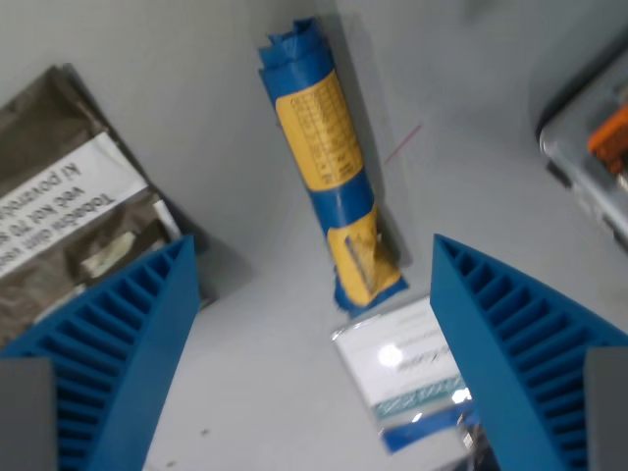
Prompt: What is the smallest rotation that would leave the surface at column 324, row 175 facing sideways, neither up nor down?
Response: 72°

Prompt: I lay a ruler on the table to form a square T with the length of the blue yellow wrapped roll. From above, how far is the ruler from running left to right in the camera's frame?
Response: 20°

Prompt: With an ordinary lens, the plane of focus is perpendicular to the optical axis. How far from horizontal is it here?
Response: 23°

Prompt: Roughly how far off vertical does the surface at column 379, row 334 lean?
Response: 88°

